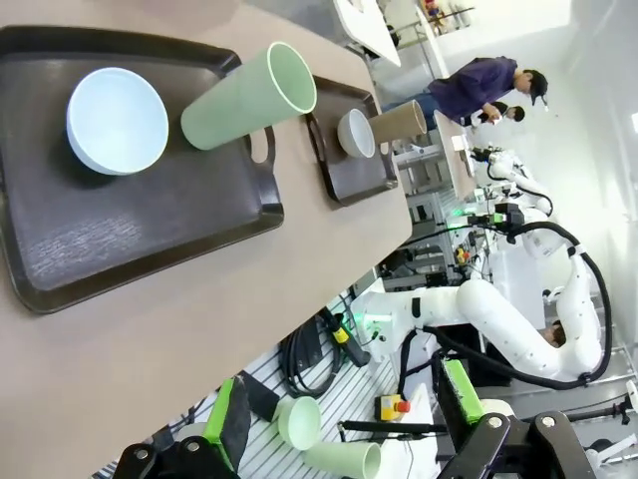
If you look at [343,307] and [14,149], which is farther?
[343,307]

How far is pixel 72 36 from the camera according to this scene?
0.971ft

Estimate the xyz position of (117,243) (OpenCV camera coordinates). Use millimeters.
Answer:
(-209, -3, 346)

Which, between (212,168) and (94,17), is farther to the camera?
(212,168)

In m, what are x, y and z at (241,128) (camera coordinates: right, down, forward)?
(-0.088, -0.144, 0.418)

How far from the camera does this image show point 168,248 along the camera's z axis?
0.414 meters

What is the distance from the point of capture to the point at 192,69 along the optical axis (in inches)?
19.19

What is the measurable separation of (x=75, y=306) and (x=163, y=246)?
13.2cm

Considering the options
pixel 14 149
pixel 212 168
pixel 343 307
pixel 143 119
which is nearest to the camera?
pixel 14 149

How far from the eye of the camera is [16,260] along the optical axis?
0.796ft

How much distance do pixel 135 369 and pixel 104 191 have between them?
0.199 meters

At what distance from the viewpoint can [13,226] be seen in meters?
0.243

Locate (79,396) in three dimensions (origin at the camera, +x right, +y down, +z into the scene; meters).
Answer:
(-0.233, 0.148, 0.284)

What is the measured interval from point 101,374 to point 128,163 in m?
0.223

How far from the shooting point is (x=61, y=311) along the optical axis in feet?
0.944

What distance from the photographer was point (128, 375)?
345mm

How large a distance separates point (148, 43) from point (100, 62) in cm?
8.2

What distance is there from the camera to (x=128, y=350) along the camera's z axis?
353 millimetres

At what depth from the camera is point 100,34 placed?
1.069 ft

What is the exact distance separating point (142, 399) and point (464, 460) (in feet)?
1.248

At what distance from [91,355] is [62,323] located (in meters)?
0.046

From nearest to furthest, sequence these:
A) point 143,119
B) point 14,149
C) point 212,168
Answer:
point 14,149 < point 143,119 < point 212,168

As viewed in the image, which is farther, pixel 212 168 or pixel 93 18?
pixel 212 168
